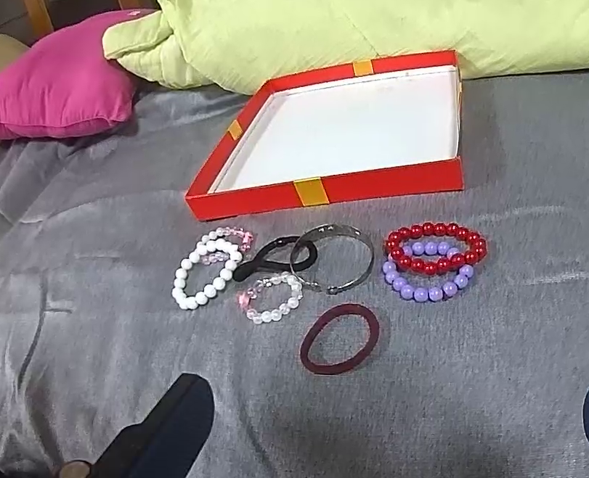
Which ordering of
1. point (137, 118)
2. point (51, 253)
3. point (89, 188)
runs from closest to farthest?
point (51, 253)
point (89, 188)
point (137, 118)

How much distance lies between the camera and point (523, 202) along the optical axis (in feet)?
1.071

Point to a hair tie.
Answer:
(340,328)

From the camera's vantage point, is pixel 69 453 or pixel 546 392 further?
pixel 69 453

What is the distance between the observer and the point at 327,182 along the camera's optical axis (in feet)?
1.258

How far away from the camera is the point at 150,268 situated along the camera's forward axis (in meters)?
0.412

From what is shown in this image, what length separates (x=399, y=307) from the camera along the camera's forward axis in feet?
0.951

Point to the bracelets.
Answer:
(308, 273)

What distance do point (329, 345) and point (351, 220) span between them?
0.125 metres

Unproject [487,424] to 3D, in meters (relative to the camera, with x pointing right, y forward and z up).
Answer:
(0.101, 0.211, -0.102)

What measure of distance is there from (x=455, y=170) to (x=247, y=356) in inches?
8.62

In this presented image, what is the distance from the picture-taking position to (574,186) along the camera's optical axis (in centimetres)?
32.5

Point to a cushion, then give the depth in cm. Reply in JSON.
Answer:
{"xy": [54, 91], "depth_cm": 69.3}

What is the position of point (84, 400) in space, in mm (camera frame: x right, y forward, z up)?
(-179, 323, -127)

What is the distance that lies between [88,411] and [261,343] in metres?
0.160

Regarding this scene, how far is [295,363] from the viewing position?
0.931 feet

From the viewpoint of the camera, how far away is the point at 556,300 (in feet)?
0.818

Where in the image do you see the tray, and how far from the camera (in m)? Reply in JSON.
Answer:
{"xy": [447, 132], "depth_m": 0.425}

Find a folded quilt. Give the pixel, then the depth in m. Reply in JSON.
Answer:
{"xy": [388, 27], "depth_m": 0.532}

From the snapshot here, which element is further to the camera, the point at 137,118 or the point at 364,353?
the point at 137,118

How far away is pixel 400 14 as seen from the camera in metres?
0.524

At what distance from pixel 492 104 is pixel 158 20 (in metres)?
0.543
